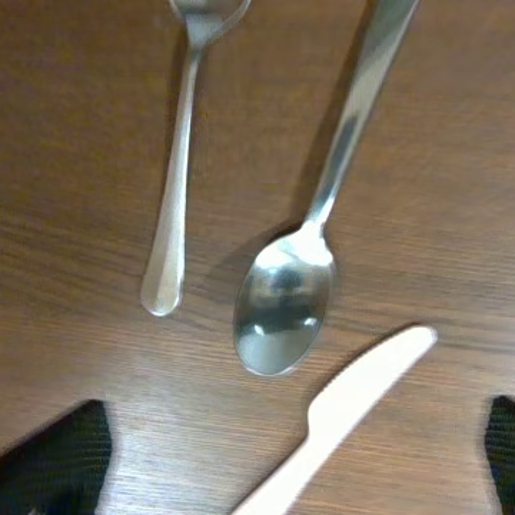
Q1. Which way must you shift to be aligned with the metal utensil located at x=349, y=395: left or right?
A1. right

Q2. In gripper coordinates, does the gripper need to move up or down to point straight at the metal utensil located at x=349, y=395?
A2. down

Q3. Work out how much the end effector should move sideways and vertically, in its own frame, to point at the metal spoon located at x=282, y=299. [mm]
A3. 8 left / 39 down

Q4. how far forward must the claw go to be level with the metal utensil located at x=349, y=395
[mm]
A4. 108

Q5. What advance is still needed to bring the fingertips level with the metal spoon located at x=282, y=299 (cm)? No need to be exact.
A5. 11

